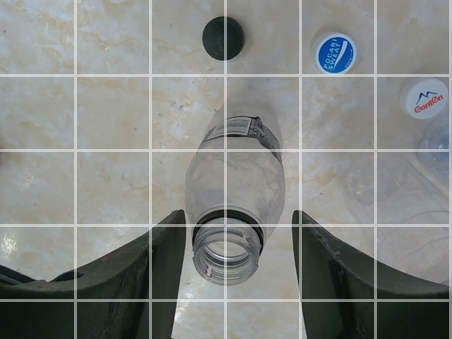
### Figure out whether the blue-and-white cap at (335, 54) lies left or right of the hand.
Right.

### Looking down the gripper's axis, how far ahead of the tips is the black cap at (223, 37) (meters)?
About 0.13 meters.

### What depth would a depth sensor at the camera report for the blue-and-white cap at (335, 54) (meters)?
About 0.22 meters.

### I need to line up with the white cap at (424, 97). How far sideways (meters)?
0.14 meters right.

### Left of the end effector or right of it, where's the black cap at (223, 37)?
Left.

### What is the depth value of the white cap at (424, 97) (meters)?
About 0.23 meters.

